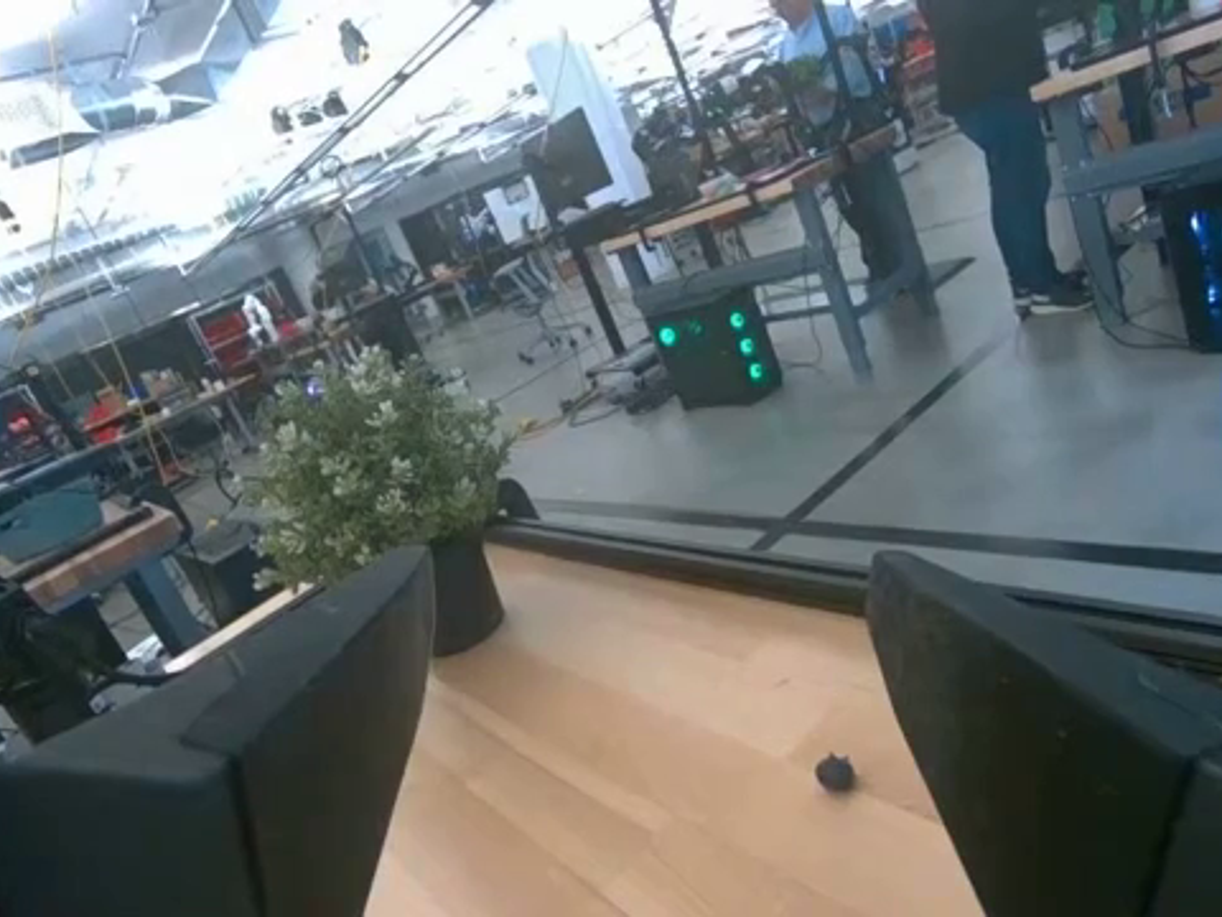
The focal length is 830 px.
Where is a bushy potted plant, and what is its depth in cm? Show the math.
Position in the image: (372, 472)
Opposite edges: (250, 494), (494, 505)
Apparent size = √((494 - 250)² + (505 - 494)²) = 244 px
True size ≈ 15.7 cm
Distance from the camera = focal length × true size / apparent size = 830 × 15.7 / 244 = 53.4 cm
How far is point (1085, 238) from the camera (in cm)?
264.2
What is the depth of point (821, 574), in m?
0.462
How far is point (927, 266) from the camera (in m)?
3.698
